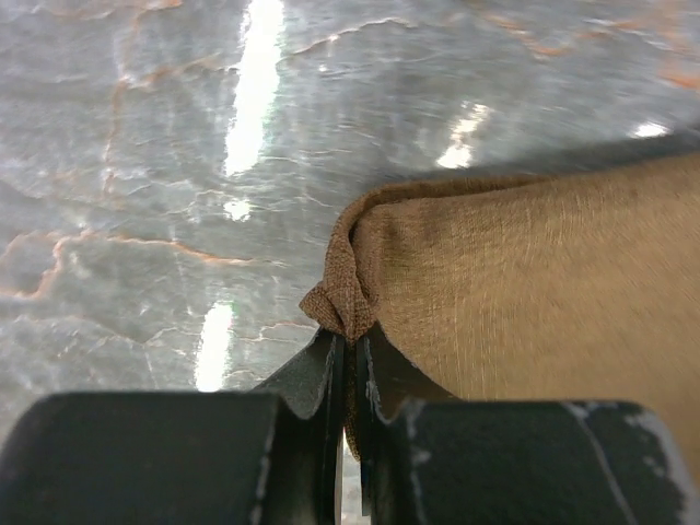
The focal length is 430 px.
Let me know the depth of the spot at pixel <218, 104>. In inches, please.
Approximately 5.7 in.
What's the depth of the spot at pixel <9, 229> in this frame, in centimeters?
Approximately 17.3 cm.
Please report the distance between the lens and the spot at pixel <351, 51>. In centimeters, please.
About 13.7 cm from the camera.
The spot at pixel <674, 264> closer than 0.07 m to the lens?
No
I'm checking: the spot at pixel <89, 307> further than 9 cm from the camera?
Yes
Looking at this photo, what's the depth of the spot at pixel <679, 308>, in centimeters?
17.9 cm or so.
